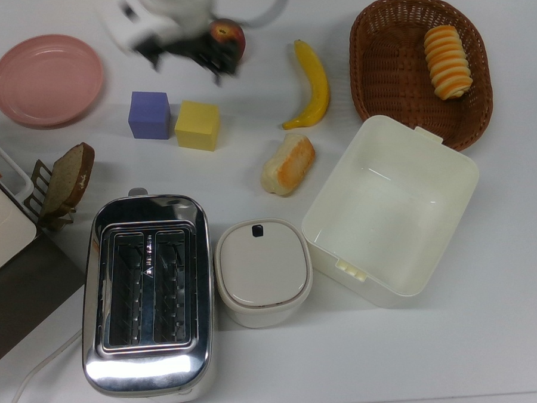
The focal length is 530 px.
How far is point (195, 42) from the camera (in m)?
0.643
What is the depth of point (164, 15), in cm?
56.7
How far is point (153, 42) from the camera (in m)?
0.735
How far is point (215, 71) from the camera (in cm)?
73.4
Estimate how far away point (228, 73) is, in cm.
72.7
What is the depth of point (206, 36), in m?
0.656
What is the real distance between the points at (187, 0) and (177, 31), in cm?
5.5
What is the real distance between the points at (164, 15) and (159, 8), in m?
0.010
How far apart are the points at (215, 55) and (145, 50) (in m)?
0.097
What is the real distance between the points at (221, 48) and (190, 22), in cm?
10.0
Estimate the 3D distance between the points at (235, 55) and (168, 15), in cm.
15.2
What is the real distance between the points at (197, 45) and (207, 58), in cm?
6.3
